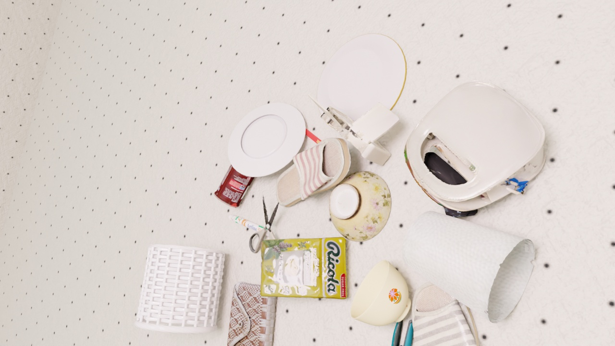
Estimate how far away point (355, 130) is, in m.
0.795
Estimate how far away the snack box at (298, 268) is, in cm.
89.6
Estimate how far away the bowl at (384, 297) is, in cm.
78.2
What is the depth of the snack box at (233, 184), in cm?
111.0
